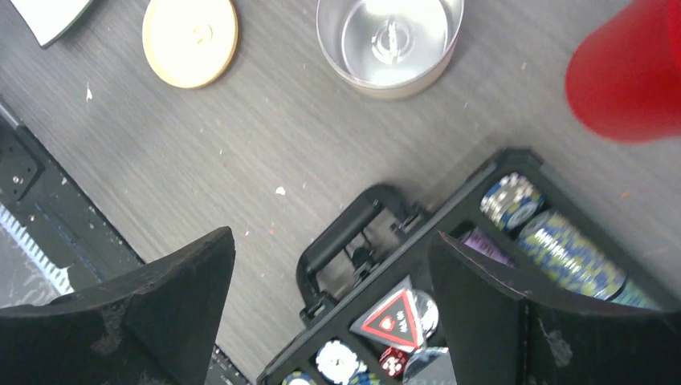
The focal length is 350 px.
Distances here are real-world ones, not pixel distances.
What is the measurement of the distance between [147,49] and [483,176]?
37.3 cm

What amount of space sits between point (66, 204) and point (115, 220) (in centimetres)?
8.0

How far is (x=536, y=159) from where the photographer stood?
263mm

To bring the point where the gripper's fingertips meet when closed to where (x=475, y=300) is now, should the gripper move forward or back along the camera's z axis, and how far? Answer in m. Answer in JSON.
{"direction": "back", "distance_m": 0.050}

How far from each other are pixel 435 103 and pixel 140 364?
1.018 feet

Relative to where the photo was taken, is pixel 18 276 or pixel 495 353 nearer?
pixel 495 353

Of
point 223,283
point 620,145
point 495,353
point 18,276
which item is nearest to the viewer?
point 495,353

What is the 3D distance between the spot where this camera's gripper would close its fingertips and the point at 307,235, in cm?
22.3

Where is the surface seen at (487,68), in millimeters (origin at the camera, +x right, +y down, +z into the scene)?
(136, -116, 312)

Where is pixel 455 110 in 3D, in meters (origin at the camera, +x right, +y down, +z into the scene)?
(0.111, -0.081, 0.322)

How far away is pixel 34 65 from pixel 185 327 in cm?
53.0

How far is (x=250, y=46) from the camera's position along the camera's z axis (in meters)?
0.368

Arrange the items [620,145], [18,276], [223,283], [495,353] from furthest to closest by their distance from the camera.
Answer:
[18,276]
[620,145]
[223,283]
[495,353]

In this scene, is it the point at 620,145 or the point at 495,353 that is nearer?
the point at 495,353

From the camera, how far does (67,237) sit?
450mm

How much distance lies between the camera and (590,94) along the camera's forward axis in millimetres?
260

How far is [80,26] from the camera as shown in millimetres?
421

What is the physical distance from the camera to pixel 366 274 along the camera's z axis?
0.306 meters

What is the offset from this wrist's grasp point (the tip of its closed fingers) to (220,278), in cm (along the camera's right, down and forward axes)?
(-4.1, 1.3, -1.7)

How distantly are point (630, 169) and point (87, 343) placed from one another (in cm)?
37.6

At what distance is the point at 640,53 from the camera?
7.72 inches

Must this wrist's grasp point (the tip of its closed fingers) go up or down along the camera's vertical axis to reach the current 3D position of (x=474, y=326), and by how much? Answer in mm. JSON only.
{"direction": "down", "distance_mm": 20}

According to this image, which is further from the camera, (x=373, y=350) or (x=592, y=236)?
(x=373, y=350)

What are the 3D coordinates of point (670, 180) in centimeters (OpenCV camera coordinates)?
(27.7, -1.3, 28.4)

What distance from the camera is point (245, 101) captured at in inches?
14.74

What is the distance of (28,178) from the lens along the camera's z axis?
17.79 inches

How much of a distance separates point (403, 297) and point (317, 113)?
0.197 m
